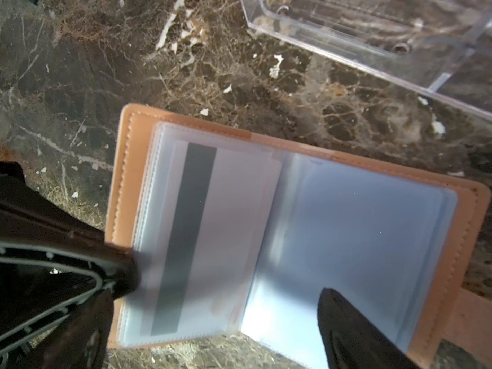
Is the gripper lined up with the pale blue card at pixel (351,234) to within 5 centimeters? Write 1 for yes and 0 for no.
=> 0
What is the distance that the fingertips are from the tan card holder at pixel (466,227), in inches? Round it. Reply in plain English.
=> Straight-line range from the fingertips to the tan card holder at pixel (466,227): 4 inches.
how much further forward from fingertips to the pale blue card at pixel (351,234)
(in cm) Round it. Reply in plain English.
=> Moving straight along its axis, the tool tip reaches the level of the pale blue card at pixel (351,234) after 2 centimeters.
